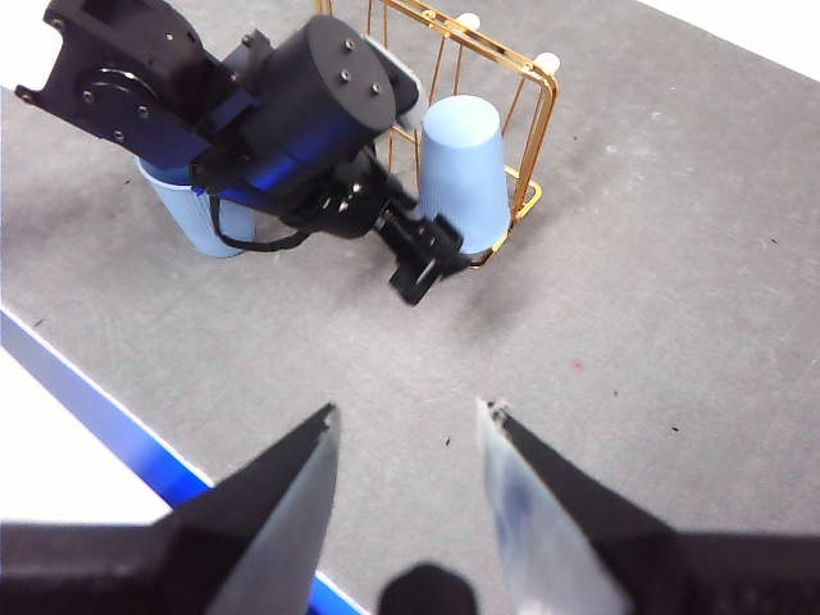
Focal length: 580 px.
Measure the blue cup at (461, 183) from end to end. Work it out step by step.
Physical span ≈ 13.2 cm
Edge pixels: (452, 97), (469, 253)
Span in pixels = √((469 - 452)² + (253 - 97)²) = 157 px
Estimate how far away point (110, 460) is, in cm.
41.8
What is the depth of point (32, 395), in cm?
43.8
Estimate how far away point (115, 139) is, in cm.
27.2
